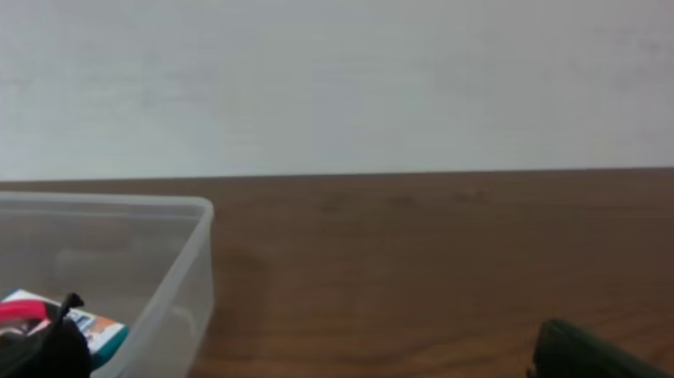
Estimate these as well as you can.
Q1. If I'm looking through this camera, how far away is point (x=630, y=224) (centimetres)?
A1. 51.6

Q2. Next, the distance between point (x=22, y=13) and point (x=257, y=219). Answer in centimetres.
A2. 38.0

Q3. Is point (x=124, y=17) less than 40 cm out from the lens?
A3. no

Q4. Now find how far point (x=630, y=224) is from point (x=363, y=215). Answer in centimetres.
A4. 28.5

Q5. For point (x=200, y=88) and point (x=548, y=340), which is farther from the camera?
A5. point (x=200, y=88)

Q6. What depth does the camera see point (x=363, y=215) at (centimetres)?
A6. 53.6

